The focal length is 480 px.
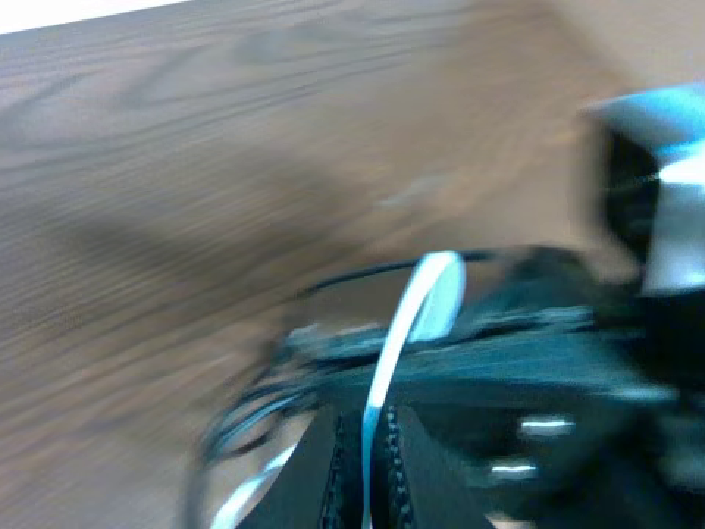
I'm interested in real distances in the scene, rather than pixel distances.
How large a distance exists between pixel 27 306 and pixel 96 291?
4.3 centimetres

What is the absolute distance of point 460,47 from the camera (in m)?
0.629

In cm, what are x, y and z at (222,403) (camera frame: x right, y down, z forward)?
(-9.3, 10.0, 34.5)

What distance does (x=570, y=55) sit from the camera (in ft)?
2.342

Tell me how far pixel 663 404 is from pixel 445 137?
45.7 cm

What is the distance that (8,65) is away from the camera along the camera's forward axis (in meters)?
0.411

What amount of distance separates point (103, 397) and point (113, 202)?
15.5cm

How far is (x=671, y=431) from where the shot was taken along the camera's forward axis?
12.3 centimetres

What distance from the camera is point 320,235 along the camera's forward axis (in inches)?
17.04

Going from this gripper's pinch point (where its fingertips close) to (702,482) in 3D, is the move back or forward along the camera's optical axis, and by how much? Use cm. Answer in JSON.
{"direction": "forward", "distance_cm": 1.9}

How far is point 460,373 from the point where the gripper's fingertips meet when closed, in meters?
0.041

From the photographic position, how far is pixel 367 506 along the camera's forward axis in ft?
0.260

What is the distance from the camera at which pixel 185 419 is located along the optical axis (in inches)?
13.10

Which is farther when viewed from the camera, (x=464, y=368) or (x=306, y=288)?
(x=306, y=288)

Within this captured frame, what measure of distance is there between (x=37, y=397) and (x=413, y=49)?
535 mm

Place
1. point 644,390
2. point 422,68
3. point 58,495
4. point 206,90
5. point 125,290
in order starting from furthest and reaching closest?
1. point 422,68
2. point 206,90
3. point 125,290
4. point 58,495
5. point 644,390

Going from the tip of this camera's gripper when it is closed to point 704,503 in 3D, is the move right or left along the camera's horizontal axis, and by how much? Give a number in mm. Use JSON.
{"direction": "right", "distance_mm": 84}

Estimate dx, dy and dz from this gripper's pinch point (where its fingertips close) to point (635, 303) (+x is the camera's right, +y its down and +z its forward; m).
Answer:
(0.080, -0.022, 0.041)

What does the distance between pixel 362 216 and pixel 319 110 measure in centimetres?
13.0

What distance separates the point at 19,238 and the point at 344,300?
24.8cm

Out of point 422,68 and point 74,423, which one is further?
point 422,68

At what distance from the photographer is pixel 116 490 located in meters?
0.303

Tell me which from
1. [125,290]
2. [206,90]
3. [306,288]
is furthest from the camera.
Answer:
[206,90]

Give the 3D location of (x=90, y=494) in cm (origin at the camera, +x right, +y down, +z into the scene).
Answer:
(-16.2, 14.2, 29.7)

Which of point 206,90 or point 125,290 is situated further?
point 206,90

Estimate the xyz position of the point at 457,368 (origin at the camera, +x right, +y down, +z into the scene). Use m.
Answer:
(0.028, 0.028, 0.128)

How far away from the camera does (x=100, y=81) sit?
43.2 centimetres
